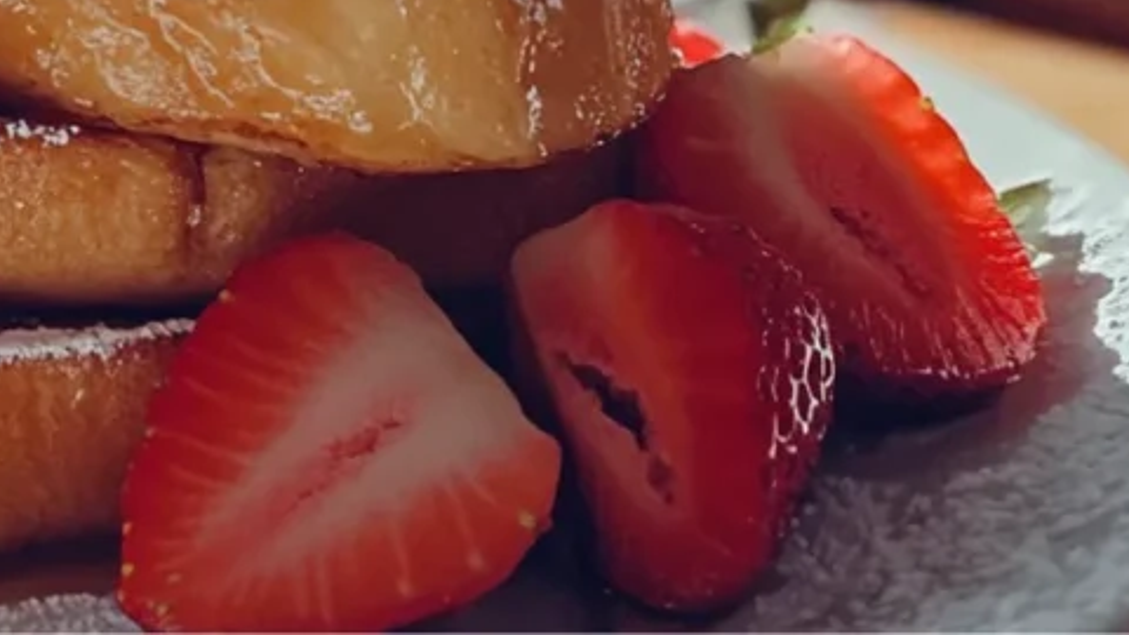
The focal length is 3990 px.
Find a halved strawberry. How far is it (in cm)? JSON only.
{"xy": [857, 210], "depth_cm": 34.9}
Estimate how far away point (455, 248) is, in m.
0.349
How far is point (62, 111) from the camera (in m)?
0.334
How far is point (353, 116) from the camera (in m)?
0.323
